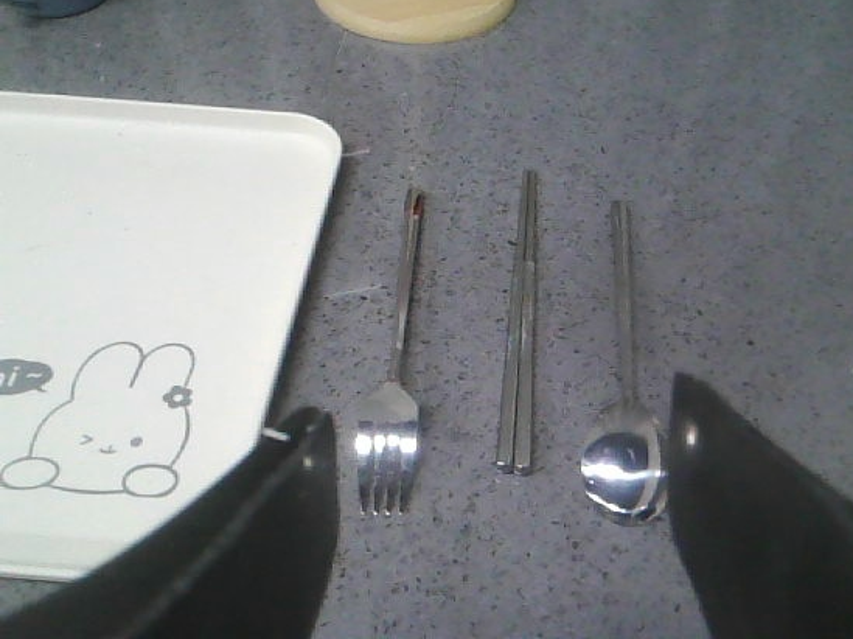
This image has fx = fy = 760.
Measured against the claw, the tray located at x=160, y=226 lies left.
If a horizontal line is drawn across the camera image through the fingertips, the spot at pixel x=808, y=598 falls below it.
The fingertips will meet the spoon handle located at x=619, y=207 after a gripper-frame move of 65 millimetres right, 56 millimetres down and 306 millimetres forward.
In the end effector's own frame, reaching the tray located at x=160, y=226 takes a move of 175 millimetres left, 57 millimetres down and 273 millimetres forward.
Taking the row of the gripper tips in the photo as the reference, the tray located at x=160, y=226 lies above it.
